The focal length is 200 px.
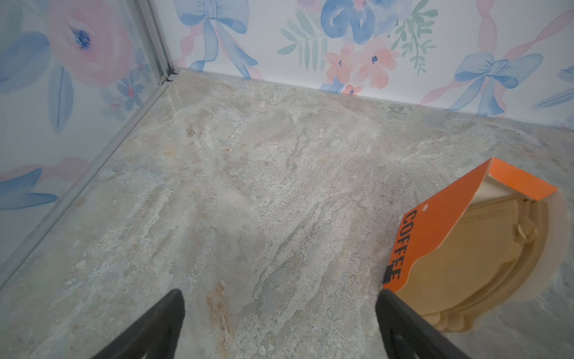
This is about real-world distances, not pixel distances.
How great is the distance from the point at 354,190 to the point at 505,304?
0.194 metres

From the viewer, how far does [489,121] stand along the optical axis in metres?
0.429

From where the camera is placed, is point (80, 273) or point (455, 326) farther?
point (80, 273)

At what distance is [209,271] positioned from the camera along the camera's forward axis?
0.211 meters

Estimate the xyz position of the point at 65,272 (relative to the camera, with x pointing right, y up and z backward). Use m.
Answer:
(-0.216, -0.082, -0.199)

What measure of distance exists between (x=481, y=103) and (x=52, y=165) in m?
0.807

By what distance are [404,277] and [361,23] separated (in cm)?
41.1

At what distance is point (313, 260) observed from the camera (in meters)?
0.228

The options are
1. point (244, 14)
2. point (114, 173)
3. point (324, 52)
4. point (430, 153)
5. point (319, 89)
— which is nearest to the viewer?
point (114, 173)

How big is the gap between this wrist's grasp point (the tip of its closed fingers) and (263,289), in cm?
12.4

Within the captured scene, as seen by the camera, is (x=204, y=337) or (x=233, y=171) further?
(x=233, y=171)

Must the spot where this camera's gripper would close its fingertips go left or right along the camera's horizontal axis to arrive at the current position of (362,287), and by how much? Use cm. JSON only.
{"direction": "right", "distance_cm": 8.7}

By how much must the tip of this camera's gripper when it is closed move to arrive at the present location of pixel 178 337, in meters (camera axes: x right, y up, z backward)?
(-0.045, -0.012, 0.006)

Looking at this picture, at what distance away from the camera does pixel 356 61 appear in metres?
0.421

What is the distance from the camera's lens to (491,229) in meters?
0.174

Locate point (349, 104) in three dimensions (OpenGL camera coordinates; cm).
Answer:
(13.9, 15.3, -41.5)

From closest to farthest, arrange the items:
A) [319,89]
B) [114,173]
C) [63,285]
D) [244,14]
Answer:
[63,285]
[114,173]
[244,14]
[319,89]

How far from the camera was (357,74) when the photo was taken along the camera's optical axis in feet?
1.444

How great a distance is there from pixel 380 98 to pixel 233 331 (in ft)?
1.664

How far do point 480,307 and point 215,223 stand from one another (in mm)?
260

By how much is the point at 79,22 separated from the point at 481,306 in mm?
569

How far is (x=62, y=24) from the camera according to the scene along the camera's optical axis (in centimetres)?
27.1

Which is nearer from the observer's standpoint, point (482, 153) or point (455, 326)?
point (455, 326)

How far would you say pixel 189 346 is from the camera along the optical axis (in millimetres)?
175

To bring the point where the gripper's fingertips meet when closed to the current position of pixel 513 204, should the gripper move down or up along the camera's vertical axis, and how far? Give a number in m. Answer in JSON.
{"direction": "up", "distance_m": 0.035}

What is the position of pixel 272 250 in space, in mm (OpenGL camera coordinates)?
(-11, -71, -230)

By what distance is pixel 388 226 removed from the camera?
261 mm
